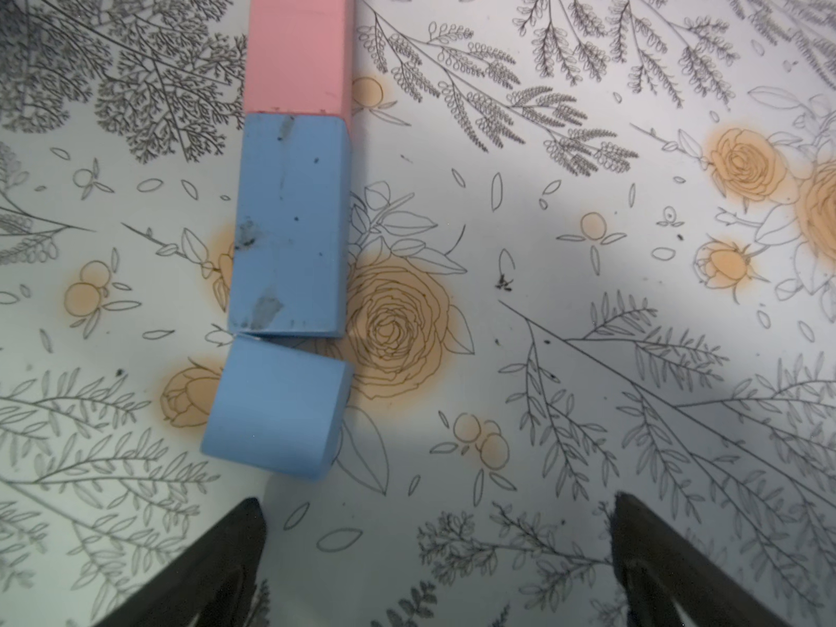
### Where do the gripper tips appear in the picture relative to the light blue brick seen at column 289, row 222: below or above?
below

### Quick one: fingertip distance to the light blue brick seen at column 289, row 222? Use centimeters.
9 cm

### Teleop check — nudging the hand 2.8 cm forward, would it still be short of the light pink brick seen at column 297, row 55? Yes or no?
yes

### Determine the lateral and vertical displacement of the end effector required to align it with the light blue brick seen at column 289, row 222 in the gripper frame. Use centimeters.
4 cm left, then 6 cm up

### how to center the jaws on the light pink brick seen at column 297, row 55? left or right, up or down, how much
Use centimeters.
4 cm left, then 11 cm up

